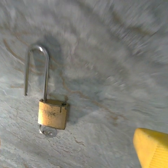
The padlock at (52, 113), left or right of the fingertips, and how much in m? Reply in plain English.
Roughly 0.013 m left.
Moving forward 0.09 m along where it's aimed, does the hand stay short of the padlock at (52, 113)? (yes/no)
no
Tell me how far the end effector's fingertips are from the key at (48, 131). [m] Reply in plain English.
0.070 m from the fingertips.
